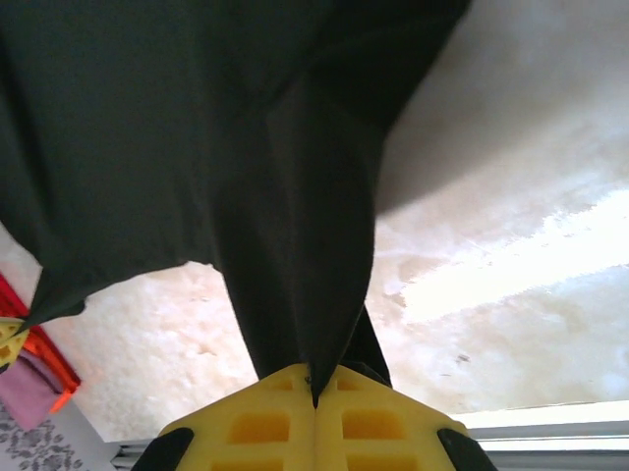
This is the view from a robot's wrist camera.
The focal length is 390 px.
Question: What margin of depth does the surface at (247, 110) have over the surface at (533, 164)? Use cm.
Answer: Roughly 5.6 centimetres.

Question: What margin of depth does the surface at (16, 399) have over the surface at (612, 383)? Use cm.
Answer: Roughly 44.0 centimetres.

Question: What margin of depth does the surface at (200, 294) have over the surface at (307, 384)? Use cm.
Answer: Roughly 20.6 centimetres.

